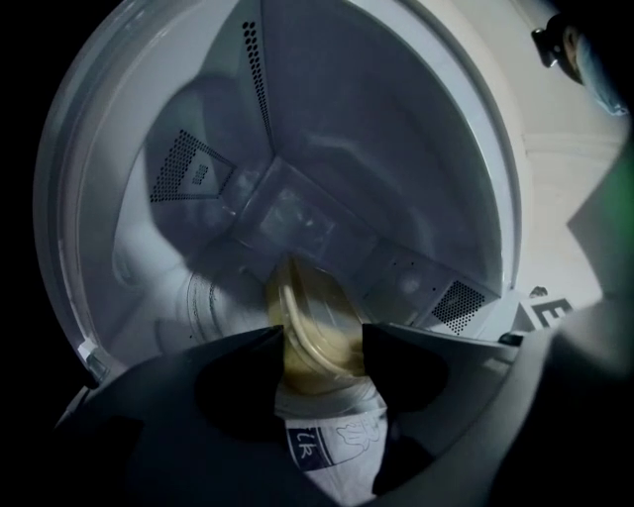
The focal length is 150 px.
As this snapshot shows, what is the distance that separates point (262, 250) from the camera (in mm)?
281

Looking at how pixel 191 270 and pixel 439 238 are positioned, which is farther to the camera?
pixel 439 238

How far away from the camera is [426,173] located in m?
0.106

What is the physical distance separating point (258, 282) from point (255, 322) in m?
0.070

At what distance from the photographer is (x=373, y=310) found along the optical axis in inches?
9.77

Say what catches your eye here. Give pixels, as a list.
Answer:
- clear container [316, 332]

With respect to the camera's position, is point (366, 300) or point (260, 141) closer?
point (260, 141)

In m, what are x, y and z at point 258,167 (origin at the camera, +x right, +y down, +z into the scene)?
(-0.098, -0.138, 0.213)

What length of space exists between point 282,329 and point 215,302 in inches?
3.14

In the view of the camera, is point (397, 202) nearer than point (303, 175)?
Yes

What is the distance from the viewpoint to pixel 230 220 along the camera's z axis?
23.4 centimetres

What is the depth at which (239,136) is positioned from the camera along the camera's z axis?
0.374 ft

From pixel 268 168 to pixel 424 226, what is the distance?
0.261 metres

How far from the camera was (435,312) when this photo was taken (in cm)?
16.2

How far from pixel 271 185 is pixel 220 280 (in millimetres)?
191

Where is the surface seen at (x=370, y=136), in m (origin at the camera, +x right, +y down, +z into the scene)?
(0.046, -0.102, 0.107)

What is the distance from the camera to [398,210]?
186 mm

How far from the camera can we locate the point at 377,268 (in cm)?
29.1
